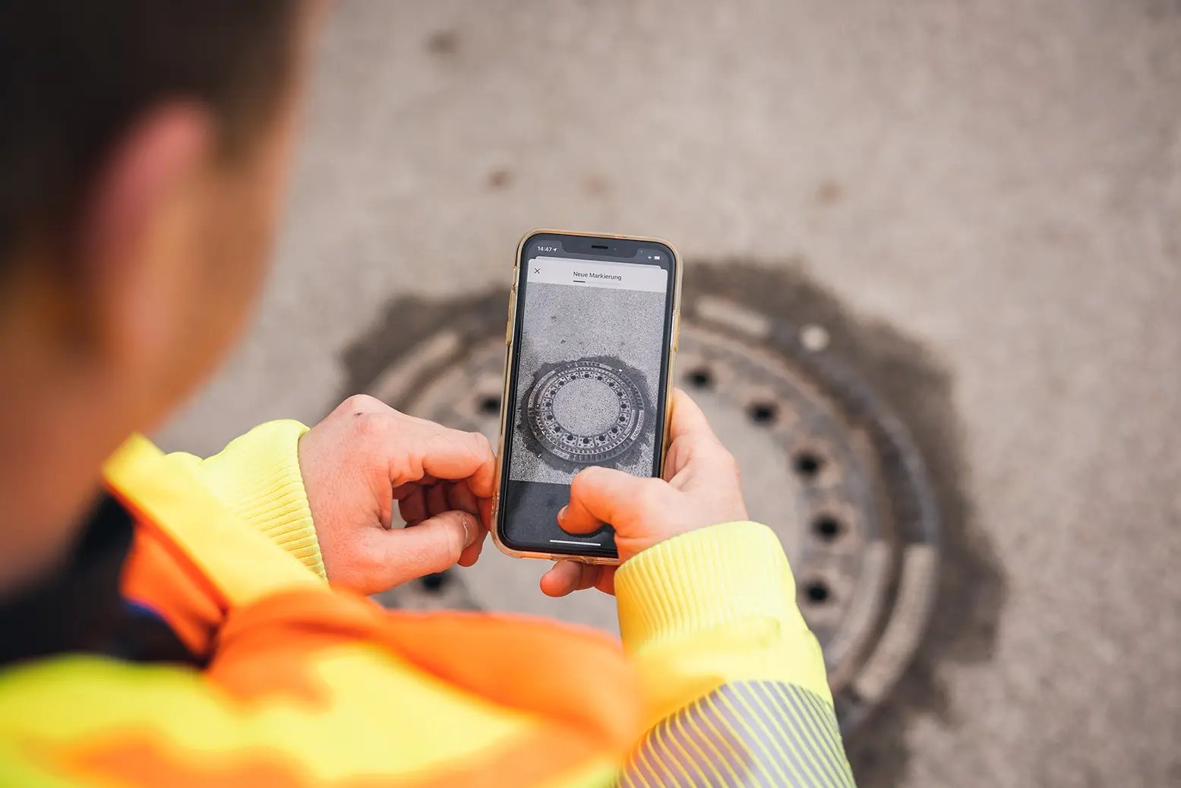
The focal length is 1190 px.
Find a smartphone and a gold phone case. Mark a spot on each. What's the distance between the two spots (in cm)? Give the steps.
Smartphone: at (582, 379), depth: about 53.0 cm
Gold phone case: at (506, 387), depth: about 52.8 cm
Offset in the image plane: about 3.4 cm
Depth offset = 53.0 - 52.8 = 0.2 cm
Distance = sqrt(offset in the image plane^2 + depth offset^2) = sqrt(3.4^2 + 0.2^2) = 3.4 cm
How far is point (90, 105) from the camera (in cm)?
26.6
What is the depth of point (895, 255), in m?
0.756
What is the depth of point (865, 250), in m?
0.758
